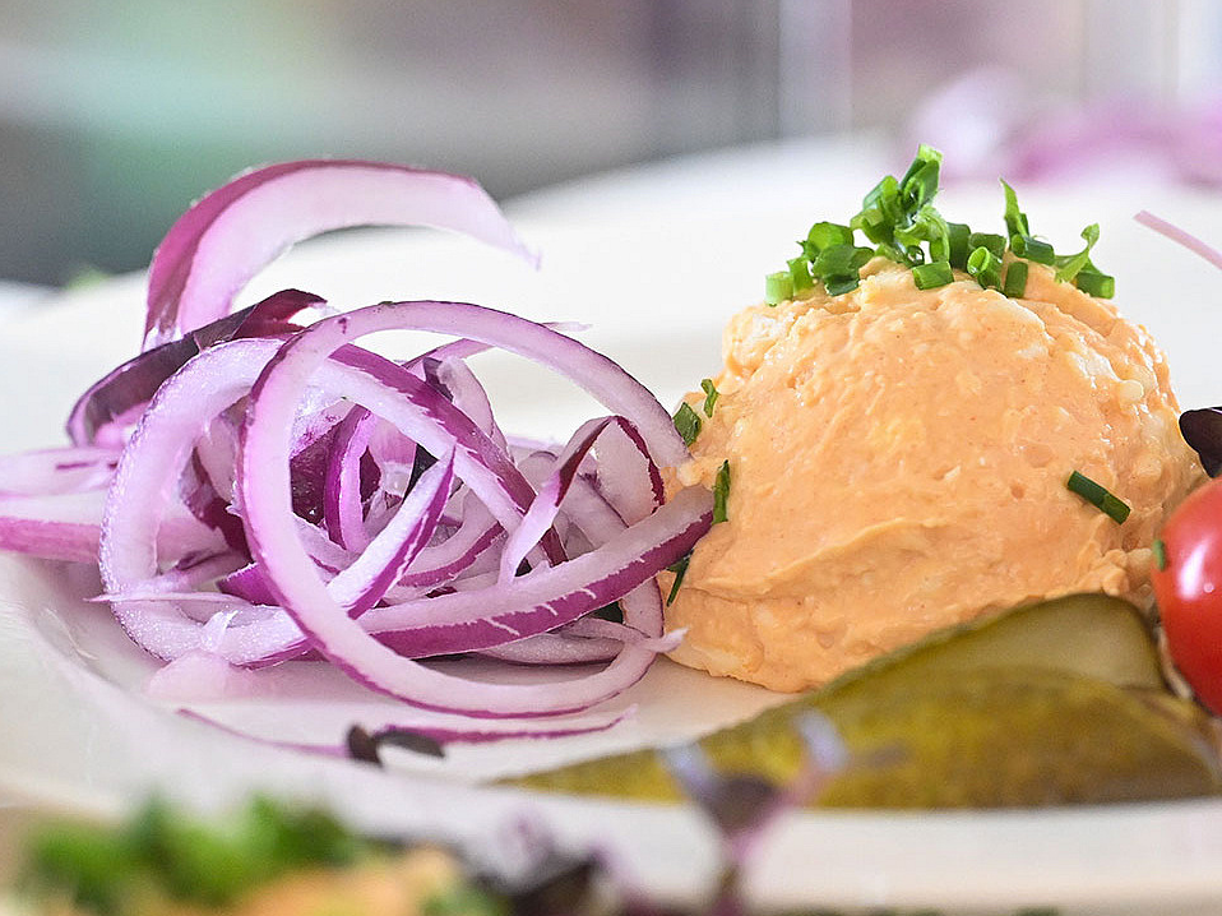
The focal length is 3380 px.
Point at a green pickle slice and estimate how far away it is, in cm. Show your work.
Location: (975, 721)
Endpoints: (510, 782), (1209, 716)
Size in pixels = √((1209 − 510)² + (782 − 716)²) = 702 px
Physical size ≈ 6.2 cm
Distance = focal length × physical size ÷ size in pixels = 3380 × 6.2 ÷ 702 = 29.9 cm
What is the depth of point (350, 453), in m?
0.354
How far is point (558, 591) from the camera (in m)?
0.352
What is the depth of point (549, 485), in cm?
35.9
